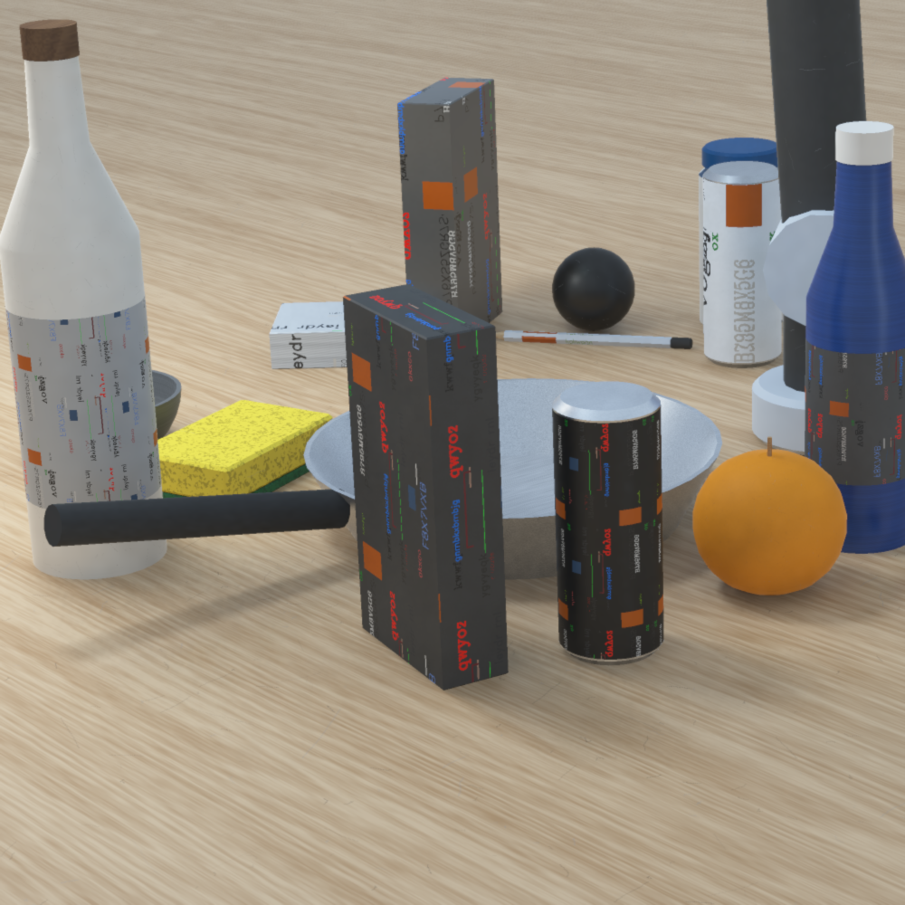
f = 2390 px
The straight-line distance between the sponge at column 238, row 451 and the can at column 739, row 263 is 0.39 meters.
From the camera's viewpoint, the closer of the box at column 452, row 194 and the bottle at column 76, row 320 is the bottle.
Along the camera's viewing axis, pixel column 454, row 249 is 1.68 meters out.
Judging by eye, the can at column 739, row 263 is 1.60 meters from the camera.
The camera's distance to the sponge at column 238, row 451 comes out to 1.43 meters.
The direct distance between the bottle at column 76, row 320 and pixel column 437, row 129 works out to 0.45 meters.
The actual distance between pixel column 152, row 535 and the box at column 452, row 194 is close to 0.50 meters.
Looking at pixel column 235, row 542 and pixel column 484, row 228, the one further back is pixel column 484, row 228.
